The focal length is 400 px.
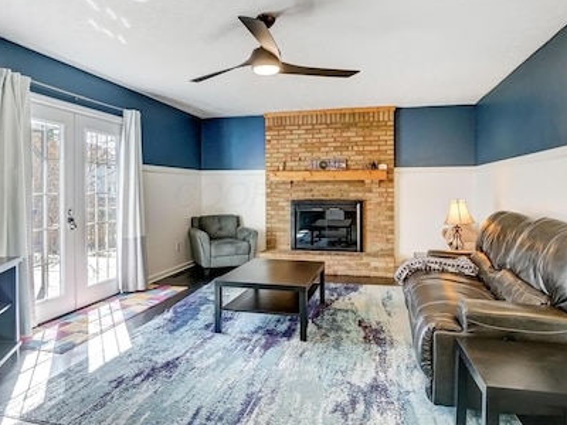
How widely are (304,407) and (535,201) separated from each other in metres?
2.78

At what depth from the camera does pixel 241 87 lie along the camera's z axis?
4.49m

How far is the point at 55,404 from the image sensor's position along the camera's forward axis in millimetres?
2161

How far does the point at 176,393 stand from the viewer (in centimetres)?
231

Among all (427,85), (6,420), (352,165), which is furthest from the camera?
(352,165)

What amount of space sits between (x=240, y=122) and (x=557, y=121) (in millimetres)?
4315

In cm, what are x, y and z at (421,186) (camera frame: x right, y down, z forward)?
(197, -39, 583)

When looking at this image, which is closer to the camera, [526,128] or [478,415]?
[478,415]

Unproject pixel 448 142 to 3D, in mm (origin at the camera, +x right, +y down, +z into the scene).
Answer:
(2326, -1011, 5723)

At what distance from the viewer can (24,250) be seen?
297 cm

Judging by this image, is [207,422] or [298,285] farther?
[298,285]

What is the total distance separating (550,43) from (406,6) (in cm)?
146

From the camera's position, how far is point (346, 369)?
2.66m

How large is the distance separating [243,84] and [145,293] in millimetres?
2571

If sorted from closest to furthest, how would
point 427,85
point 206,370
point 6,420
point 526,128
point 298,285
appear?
point 6,420
point 206,370
point 298,285
point 526,128
point 427,85

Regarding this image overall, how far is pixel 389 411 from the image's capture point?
86.0 inches

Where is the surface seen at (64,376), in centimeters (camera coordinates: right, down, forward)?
(-138, 102, 247)

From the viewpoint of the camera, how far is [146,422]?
2021mm

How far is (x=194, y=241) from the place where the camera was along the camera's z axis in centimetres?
556

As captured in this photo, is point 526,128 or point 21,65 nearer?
point 21,65

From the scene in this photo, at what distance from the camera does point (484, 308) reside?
2097 millimetres

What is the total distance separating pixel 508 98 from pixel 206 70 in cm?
314

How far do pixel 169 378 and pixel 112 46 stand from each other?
256cm
